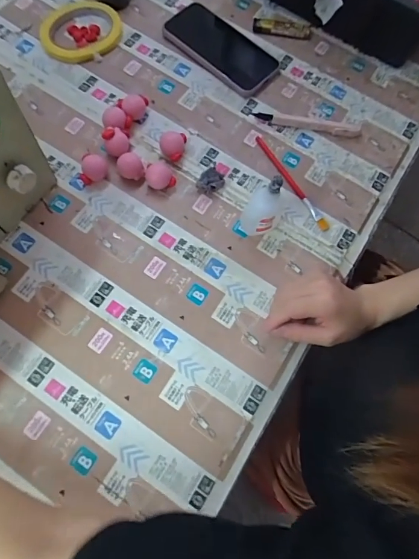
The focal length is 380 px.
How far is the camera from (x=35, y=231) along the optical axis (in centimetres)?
41.0

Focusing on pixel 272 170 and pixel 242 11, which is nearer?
pixel 272 170

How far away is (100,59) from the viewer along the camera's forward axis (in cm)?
48.5

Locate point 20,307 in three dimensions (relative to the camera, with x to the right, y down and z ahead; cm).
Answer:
(-19.8, 2.9, 38.6)

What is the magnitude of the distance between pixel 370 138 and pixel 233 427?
0.40 m

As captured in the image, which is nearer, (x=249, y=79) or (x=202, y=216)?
(x=202, y=216)

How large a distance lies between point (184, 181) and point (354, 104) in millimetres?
265

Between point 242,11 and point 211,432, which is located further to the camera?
point 242,11

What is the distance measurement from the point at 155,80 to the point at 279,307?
1.132 feet

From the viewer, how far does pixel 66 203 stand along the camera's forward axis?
42.5cm

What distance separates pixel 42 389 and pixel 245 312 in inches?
8.59

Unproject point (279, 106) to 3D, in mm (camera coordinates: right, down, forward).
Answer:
(93, -230, 495)

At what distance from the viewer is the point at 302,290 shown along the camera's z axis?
0.37 m

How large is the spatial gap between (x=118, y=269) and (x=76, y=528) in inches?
9.47

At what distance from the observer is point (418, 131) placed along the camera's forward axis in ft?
1.67

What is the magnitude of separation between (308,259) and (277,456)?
9.21 inches

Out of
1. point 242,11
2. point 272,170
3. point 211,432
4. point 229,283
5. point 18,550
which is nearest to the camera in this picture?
point 18,550

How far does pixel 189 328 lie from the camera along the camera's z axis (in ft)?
1.31

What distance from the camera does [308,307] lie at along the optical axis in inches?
14.33

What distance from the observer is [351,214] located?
0.46 m

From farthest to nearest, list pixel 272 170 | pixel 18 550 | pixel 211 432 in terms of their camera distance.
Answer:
pixel 272 170
pixel 211 432
pixel 18 550

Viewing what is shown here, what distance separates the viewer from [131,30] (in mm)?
506

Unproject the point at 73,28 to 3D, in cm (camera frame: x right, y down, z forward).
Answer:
(-18.6, -34.5, 49.2)
